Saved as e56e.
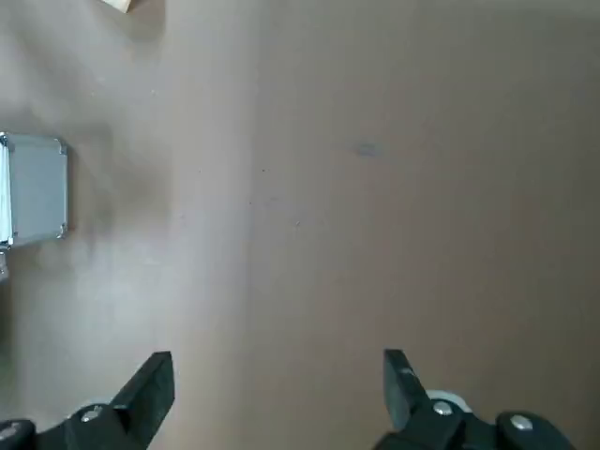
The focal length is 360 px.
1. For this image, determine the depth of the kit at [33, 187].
About 52.5 cm.
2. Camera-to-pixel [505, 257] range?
About 56.9 cm.
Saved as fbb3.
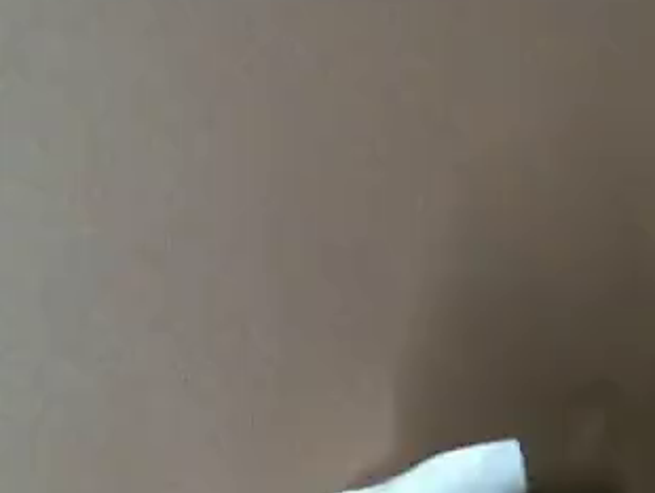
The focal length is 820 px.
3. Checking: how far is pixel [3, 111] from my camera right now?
About 14.2 cm.
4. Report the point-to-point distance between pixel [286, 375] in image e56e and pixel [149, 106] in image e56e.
About 50.1 cm.
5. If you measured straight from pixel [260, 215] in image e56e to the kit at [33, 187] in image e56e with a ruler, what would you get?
About 33.3 cm.
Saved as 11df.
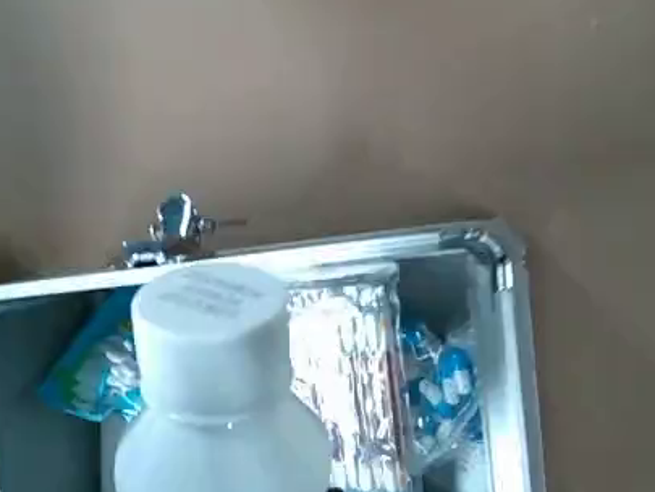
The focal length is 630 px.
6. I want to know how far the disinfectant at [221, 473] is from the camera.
About 10.6 cm.
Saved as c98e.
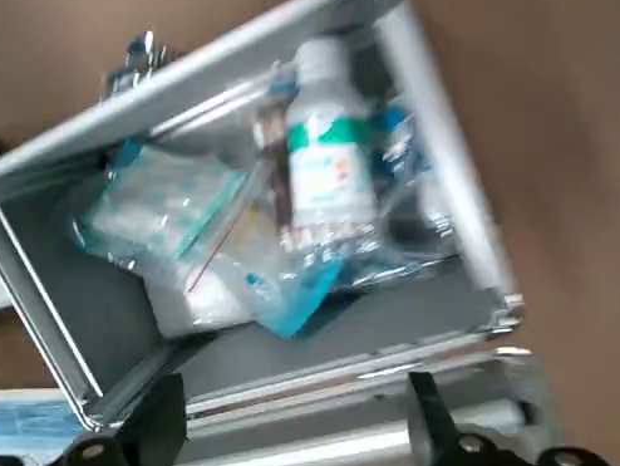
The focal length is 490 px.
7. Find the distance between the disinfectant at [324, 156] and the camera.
About 24.5 cm.
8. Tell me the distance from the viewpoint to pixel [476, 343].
About 20.7 cm.
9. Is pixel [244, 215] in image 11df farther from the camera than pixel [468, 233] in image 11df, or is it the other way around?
Pixel [244, 215] in image 11df.
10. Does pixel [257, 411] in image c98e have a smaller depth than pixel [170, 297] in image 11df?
No.
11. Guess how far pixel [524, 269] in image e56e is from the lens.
About 56.9 cm.
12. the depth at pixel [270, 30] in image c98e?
About 19.1 cm.
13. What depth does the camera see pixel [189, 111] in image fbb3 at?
About 13.9 cm.
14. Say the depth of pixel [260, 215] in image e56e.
About 58.7 cm.
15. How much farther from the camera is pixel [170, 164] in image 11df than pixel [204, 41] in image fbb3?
22.1 cm.
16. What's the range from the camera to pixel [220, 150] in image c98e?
About 33.2 cm.
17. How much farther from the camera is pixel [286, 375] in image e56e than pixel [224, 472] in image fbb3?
47.4 cm.
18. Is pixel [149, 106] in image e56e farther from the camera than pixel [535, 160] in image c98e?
Yes.
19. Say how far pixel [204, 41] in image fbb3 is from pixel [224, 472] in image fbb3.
About 7.7 cm.
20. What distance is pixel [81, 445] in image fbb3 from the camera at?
About 15.3 cm.
